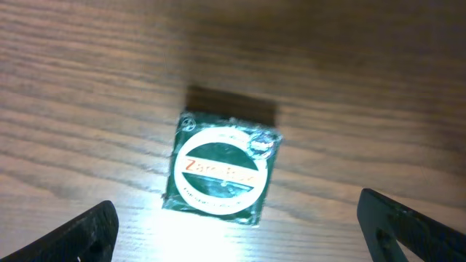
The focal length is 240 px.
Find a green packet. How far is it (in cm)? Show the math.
Pixel: (223, 156)
Opposite edges: (212, 216), (232, 118)
Size in pixels = sqrt((232 - 212)^2 + (216 - 118)^2) = 100 px
Physical size: about 6.2 cm
Depth = focal length * physical size / size in pixels = 240 * 6.2 / 100 = 14.9 cm
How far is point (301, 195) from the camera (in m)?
0.173
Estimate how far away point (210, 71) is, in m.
0.158
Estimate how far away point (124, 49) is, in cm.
15.5
